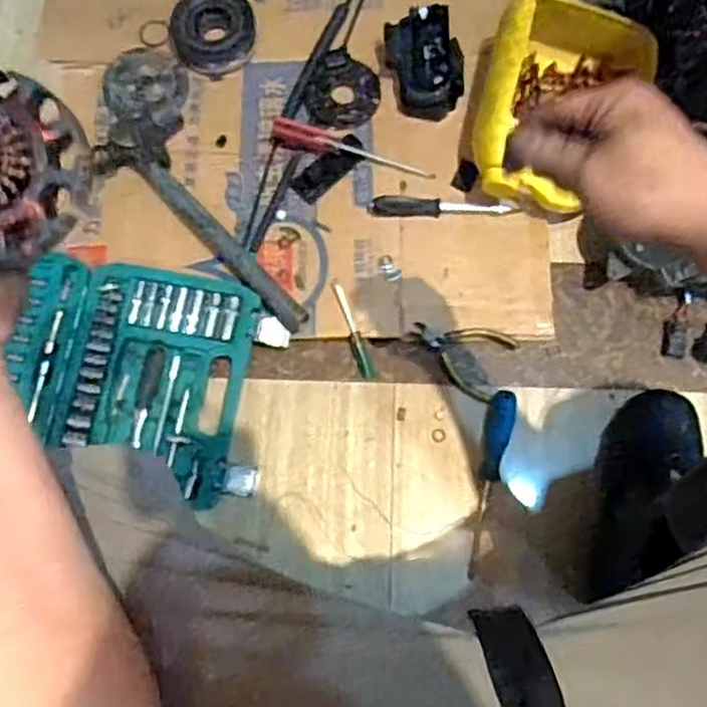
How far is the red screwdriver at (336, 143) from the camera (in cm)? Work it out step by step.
Edge pixels: (271, 133), (435, 175)
Actual size across the line of sight ≈ 20.0 cm
Size in the image = √((435 - 271)² + (175 - 133)²) = 169 px
Focal length ≈ 740 px
Distance = focal length · actual size / size in the image = 740 · 20.0 / 169 = 87.6 cm
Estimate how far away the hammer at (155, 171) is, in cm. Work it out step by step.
Edge pixels: (94, 146), (308, 317)
Actual size across the line of sight ≈ 31.3 cm
Size in the image = √((308 - 94)² + (317 - 146)²) = 274 px
Distance = focal length · actual size / size in the image = 740 · 31.3 / 274 = 84.5 cm
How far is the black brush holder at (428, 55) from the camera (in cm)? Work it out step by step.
Edge pixels: (410, 9), (444, 118)
Actual size across the line of sight ≈ 13.4 cm
Size in the image = √((444 - 410)² + (118 - 9)²) = 114 px
Distance = focal length · actual size / size in the image = 740 · 13.4 / 114 = 87.0 cm
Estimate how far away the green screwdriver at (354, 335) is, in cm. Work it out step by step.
Edge pixels: (338, 283), (370, 380)
Actual size across the line of sight ≈ 11.5 cm
Size in the image = √((370 - 338)² + (380 - 283)²) = 102 px
Distance = focal length · actual size / size in the image = 740 · 11.5 / 102 = 83.4 cm
